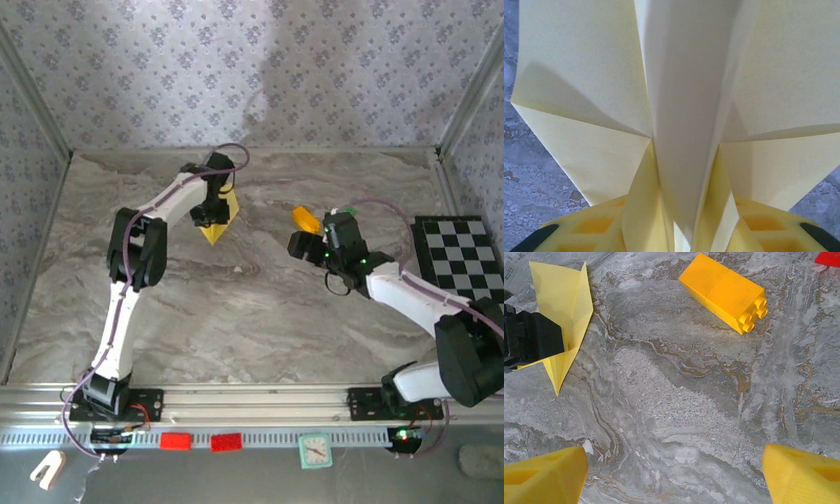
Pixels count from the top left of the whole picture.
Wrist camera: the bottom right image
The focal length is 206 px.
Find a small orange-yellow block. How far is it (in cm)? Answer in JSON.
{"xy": [724, 291], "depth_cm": 17.2}
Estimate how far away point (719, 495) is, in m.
0.17
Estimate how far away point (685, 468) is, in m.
0.19
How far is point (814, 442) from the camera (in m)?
0.15
